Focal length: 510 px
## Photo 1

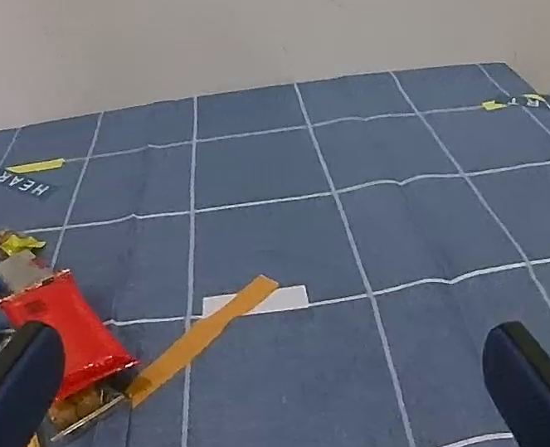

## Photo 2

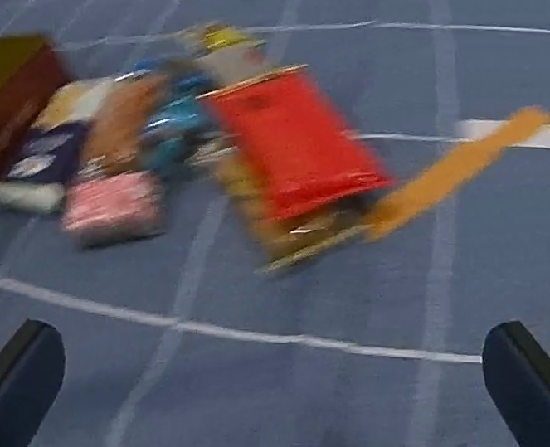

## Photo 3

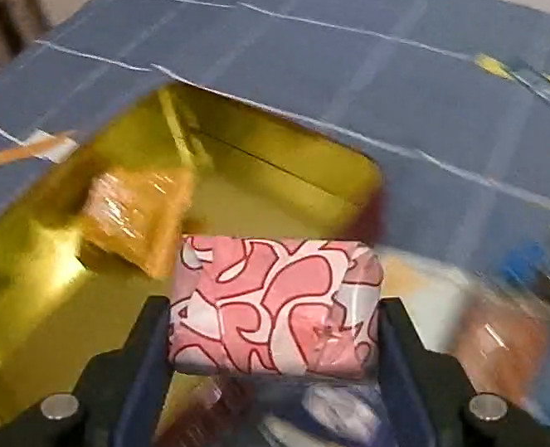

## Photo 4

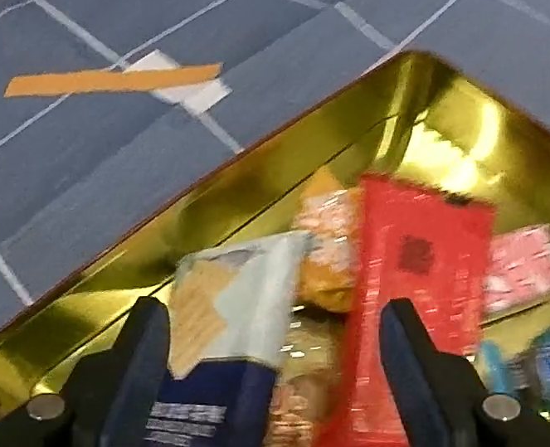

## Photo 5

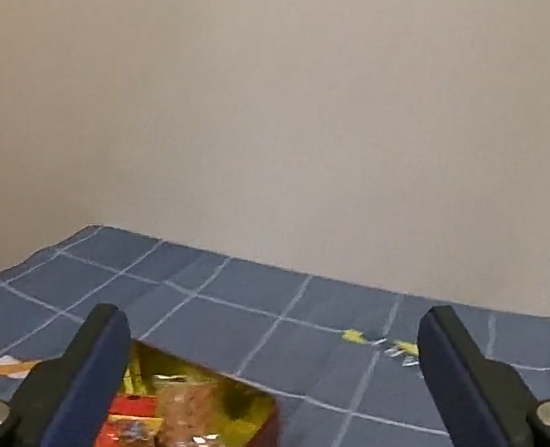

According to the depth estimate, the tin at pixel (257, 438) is 37.7 centimetres from the camera.
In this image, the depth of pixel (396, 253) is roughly 66.8 centimetres.
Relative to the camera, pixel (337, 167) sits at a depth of 66.1 centimetres.
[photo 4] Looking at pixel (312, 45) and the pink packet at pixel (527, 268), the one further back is pixel (312, 45).
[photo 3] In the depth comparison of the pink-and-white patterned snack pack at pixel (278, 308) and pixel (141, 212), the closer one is the pink-and-white patterned snack pack at pixel (278, 308).
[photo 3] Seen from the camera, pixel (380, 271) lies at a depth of 12.0 centimetres.
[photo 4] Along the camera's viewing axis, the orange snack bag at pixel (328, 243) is 19.3 centimetres out.
